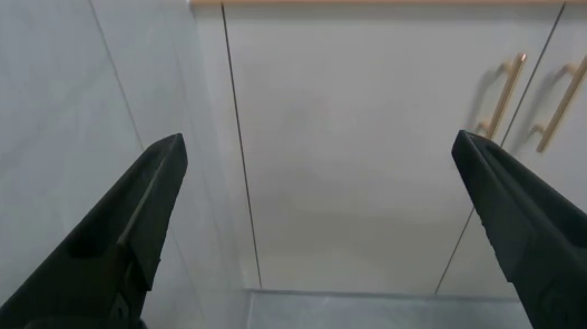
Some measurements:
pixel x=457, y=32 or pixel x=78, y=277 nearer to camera Pixel x=78, y=277
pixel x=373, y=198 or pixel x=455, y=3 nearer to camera Pixel x=455, y=3
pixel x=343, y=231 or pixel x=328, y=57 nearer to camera Pixel x=328, y=57
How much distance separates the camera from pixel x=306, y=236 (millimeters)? Approx. 627 mm
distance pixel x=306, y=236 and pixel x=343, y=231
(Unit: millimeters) Approx. 63 mm
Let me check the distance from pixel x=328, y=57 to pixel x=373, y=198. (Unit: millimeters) Approx. 249 mm
